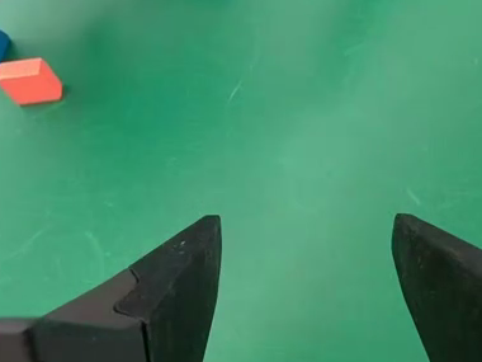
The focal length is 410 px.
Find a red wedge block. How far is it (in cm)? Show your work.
Location: (28, 81)
Edges: (25, 58), (30, 104)
Size in pixels = sqrt((30 - 25)^2 + (104 - 58)^2) = 46 px
Physical size ≈ 3.4 cm
Distance = focal length * physical size / size in pixels = 410 * 3.4 / 46 = 30.3 cm
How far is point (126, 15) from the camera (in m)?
0.334
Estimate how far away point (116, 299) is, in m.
0.063
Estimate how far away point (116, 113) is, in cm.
29.1
